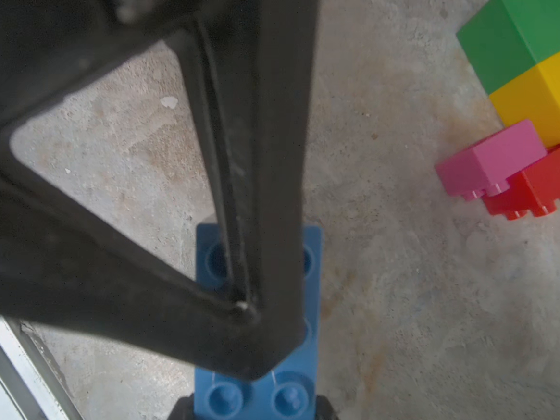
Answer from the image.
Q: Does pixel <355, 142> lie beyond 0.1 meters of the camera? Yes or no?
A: Yes
